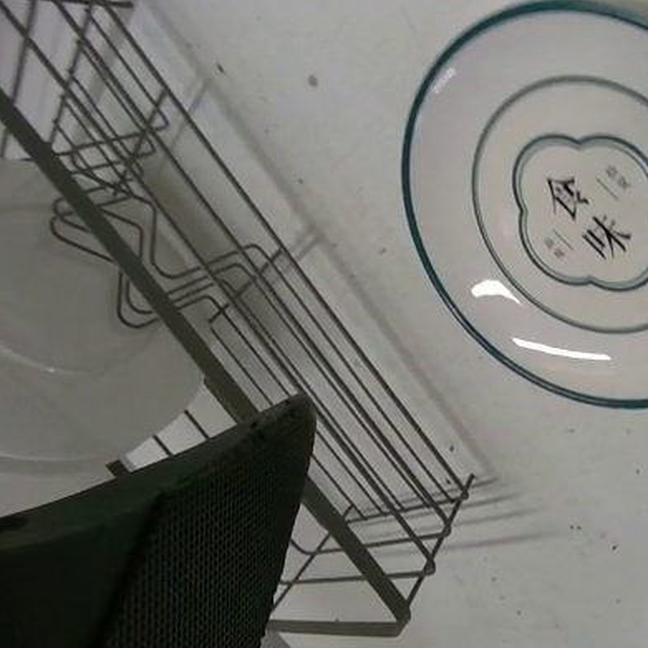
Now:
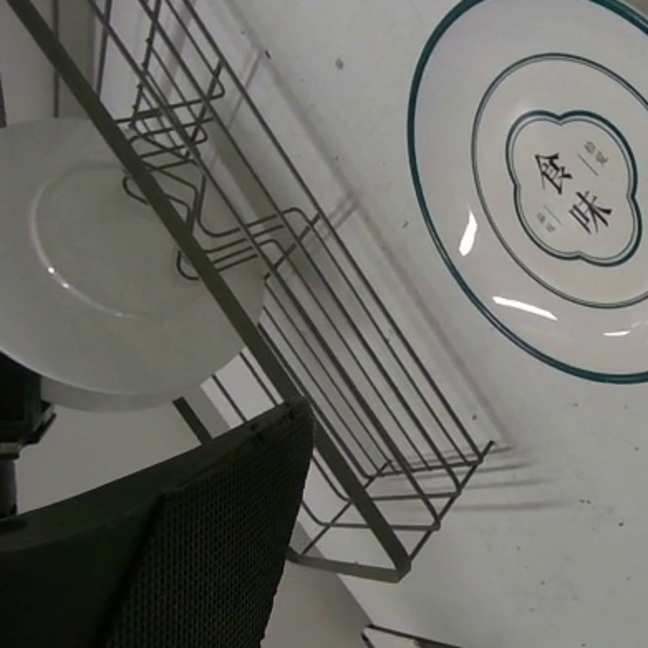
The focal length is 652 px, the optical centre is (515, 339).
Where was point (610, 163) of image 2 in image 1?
[633, 187]
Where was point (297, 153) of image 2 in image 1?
[250, 176]
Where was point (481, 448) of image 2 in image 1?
[464, 482]
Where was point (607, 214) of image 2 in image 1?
[625, 239]
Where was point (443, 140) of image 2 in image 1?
[441, 163]
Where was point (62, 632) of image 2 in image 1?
on the gripper
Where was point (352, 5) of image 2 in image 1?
[331, 20]
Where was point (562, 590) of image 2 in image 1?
[542, 619]
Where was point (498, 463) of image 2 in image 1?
[478, 497]
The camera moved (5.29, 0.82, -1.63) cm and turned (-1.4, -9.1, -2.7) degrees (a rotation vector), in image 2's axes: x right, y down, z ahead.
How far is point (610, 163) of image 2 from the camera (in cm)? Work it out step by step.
Match in image 1: (633, 187)
Lens distortion: small
Corrected for the turn = (633, 187) rotated by (1.4, 9.1, 2.7) degrees = (753, 172)
Shift in x = 753 - 610 = 143 px
Pixels from centre = 753 - 515 = 238 px
Depth = (focal length * move right - pixels from centre * move ahead) / shift = (652 * 5.29 - 238 * (-1.63)) / 143 = (3449.08 - (-387.94)) / 143 = 3837.02 / 143 = 26.8 cm
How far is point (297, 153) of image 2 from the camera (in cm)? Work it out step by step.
Match in image 1: (250, 176)
Lens distortion: small
Corrected for the turn = (250, 176) rotated by (1.4, 9.1, 2.7) degrees = (371, 158)
Shift in x = 371 - 297 = 74 px
Pixels from centre = 371 - 515 = -144 px
Depth = (focal length * move right - pixels from centre * move ahead) / shift = (652 * 5.29 - (-144) * (-1.63)) / 74 = (3449.08 - 234.72) / 74 = 3214.36 / 74 = 43.4 cm
